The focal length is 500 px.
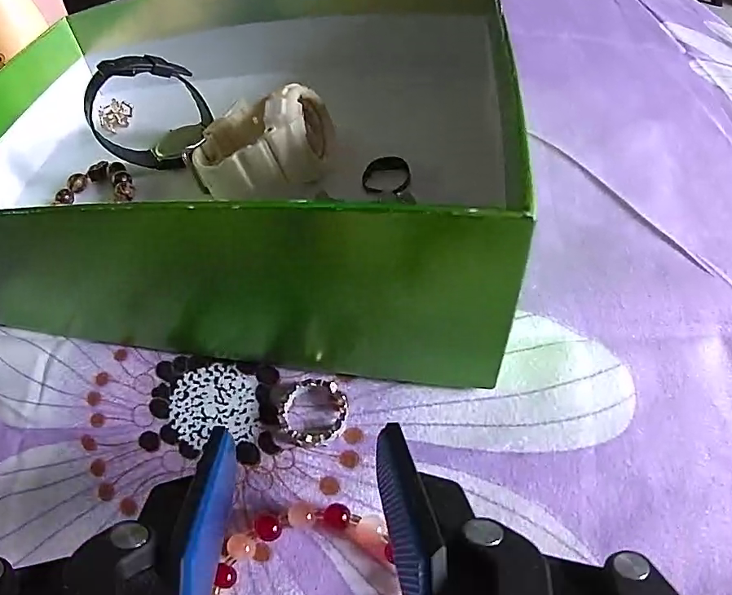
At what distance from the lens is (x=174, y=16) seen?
261 mm

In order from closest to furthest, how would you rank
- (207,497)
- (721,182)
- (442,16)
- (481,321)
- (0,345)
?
(207,497) → (481,321) → (0,345) → (721,182) → (442,16)

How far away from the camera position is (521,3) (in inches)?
13.74

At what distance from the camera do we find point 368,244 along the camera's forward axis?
10.8 centimetres

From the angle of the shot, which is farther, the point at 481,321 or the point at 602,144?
the point at 602,144

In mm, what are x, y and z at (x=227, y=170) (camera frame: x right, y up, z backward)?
(-55, 51, -192)

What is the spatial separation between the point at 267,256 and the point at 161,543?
0.226ft

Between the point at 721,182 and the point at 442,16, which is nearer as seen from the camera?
the point at 721,182

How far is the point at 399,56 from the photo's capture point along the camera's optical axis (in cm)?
26.7

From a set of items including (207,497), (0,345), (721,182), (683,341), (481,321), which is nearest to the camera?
(207,497)

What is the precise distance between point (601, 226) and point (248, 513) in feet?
0.563

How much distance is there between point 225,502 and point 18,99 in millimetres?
283

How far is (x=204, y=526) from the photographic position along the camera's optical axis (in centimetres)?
8.0

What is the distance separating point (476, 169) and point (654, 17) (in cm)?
30.9

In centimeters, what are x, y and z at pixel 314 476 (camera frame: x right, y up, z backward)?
(-1.5, -5.3, -14.2)

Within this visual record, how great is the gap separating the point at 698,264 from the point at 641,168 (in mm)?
61

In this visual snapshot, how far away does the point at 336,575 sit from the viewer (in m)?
0.124

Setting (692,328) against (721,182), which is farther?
(721,182)

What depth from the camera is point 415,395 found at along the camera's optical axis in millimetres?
156

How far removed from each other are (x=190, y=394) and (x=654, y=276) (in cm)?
17.9

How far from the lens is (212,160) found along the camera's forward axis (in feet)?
0.723

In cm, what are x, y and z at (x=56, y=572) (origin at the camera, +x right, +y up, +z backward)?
(-5.2, -4.8, -6.5)

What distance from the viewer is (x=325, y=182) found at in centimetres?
21.7
